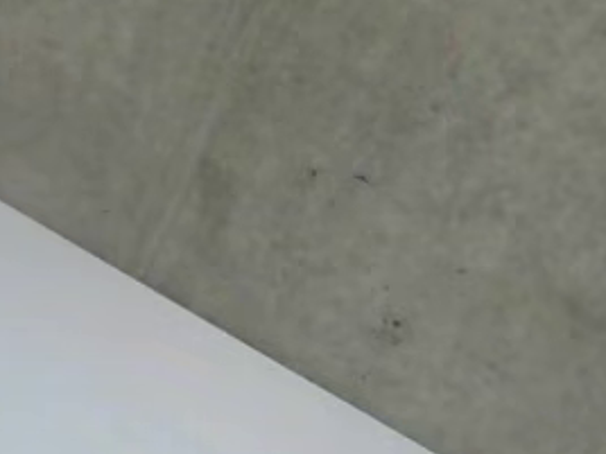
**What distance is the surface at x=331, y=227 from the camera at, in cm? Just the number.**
70.4

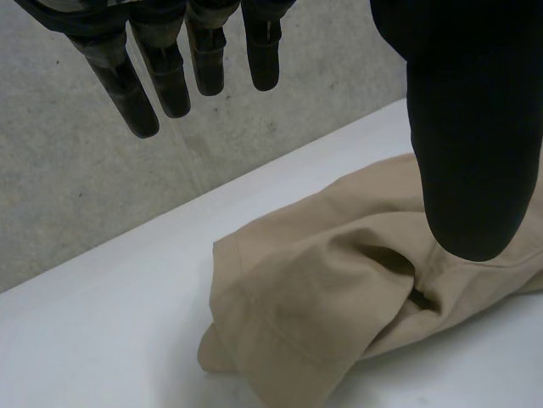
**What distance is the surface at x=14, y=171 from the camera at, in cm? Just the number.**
55.4

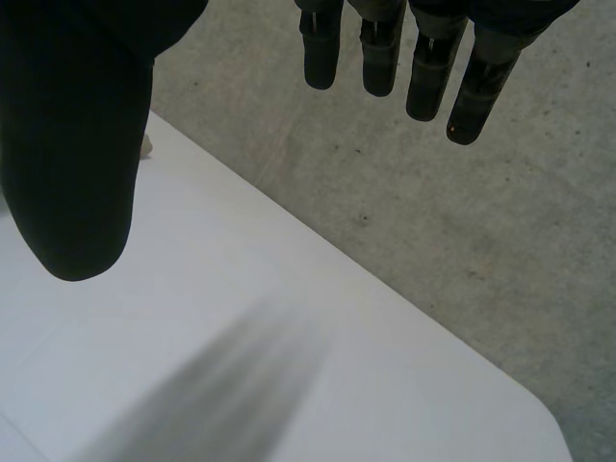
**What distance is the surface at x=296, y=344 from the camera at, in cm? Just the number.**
41.0

